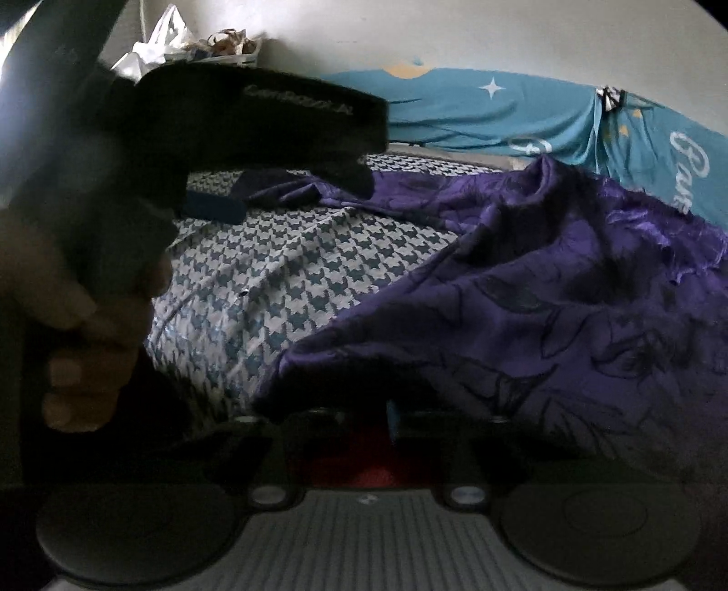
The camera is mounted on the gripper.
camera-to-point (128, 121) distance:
6.8 centimetres
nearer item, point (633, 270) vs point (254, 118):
point (254, 118)
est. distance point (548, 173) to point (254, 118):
35.3 centimetres
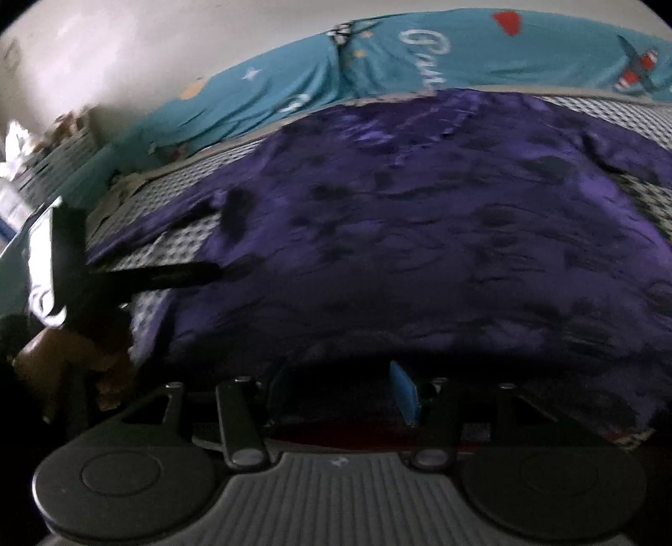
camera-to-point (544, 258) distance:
18.7 centimetres
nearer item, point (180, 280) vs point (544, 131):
point (180, 280)
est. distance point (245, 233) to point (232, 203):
6.9 centimetres
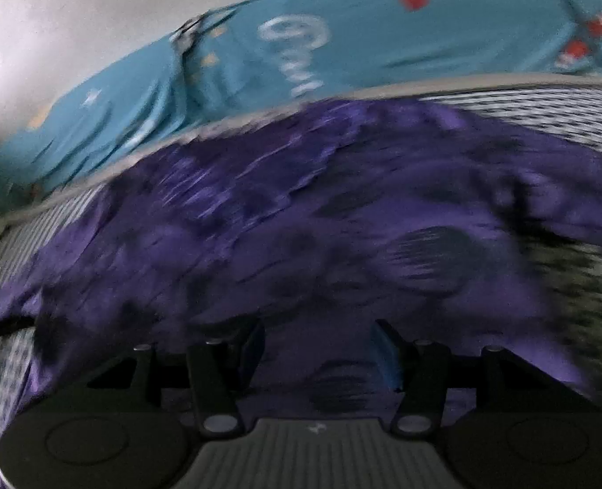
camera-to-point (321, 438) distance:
5.2 centimetres
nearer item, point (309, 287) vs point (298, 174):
point (309, 287)
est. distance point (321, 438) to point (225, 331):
16.8 centimetres
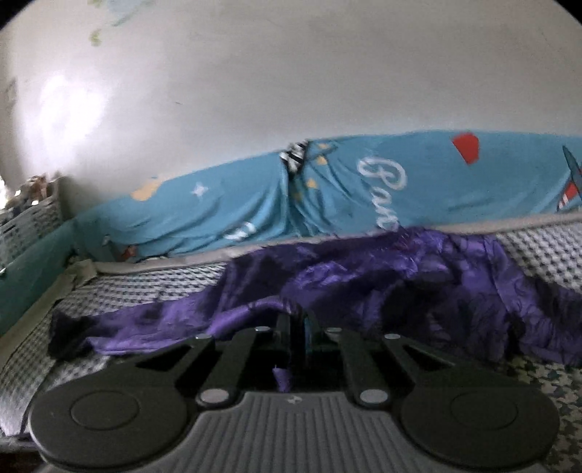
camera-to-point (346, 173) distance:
45.2 centimetres
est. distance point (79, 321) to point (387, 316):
52.7 centimetres
